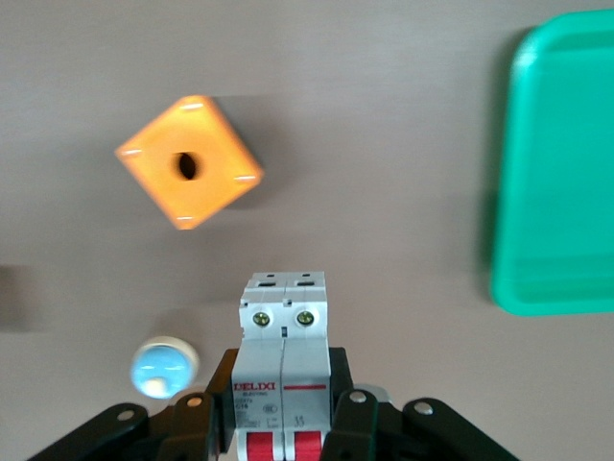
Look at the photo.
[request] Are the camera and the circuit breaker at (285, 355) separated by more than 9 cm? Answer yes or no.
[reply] yes
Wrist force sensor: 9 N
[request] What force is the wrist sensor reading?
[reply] 9 N
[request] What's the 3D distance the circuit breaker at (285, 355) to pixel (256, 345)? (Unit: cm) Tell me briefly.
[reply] Looks like 1.4 cm.
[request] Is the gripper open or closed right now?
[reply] It is partly open, with a finger on either side of the white device.
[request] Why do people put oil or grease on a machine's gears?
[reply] It reduces friction and wear so the gears turn smoothly and last longer.
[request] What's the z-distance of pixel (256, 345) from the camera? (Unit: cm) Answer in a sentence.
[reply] The camera is 14.7 cm from pixel (256, 345).
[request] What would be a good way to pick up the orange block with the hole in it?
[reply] Line the fingers up with two opposite flat sides and squeeze gently.
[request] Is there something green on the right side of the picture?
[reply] Yes, there is.
